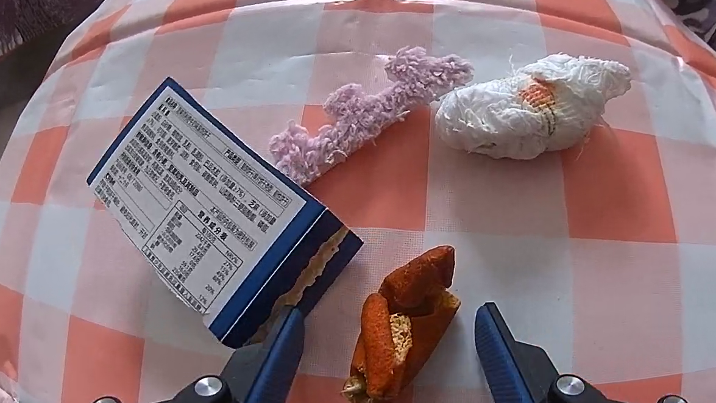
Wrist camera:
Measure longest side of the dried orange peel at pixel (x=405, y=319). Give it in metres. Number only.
0.058
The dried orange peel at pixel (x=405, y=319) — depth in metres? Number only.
0.112
